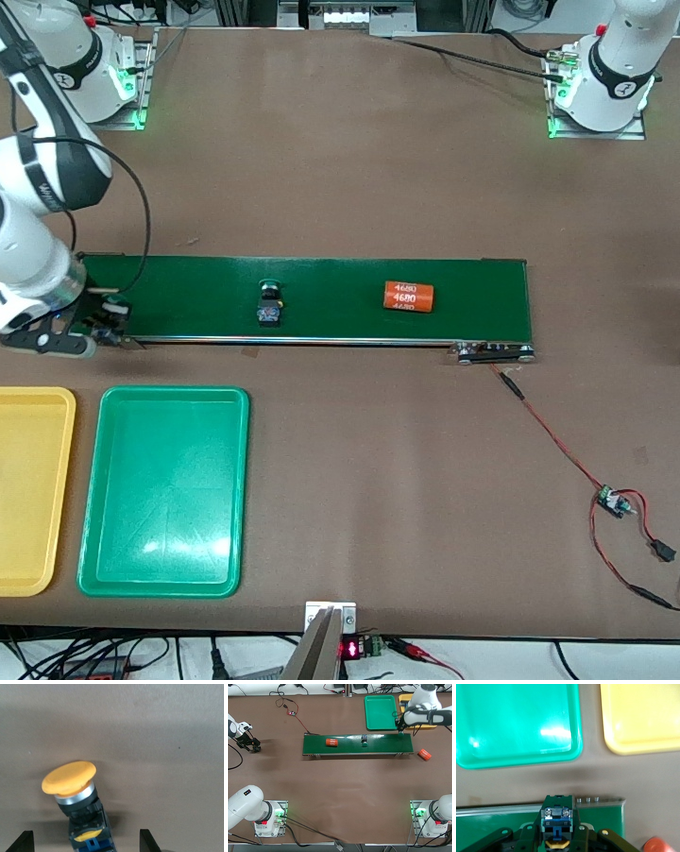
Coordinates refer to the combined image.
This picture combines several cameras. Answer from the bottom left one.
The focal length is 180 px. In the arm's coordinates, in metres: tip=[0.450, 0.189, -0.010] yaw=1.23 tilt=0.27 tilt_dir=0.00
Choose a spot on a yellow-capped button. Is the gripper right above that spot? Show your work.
Yellow-capped button: pixel (81, 812)
Going straight down, the gripper lands at: (88, 833)
Error right in the image ~ -0.004 m
Error up in the image ~ 0.041 m
Image right, in the arm's axes = (cos(yaw), sin(yaw)) = (cos(1.23), sin(1.23)) = (0.334, 0.942)
Image up, in the arm's axes = (-sin(yaw), cos(yaw)) = (-0.942, 0.334)
Move = error right * image right + error up * image up = -0.004 * (0.334, 0.942) + 0.041 * (-0.942, 0.334) = (-0.040, 0.010) m
New position = tip + move = (0.450, 0.189) + (-0.040, 0.010) = (0.410, 0.199) m
Length of the move = sqrt((-0.040)**2 + 0.010**2) = 0.041 m
Lined up (within 0.02 m)? 0.041 >= 0.02, so no
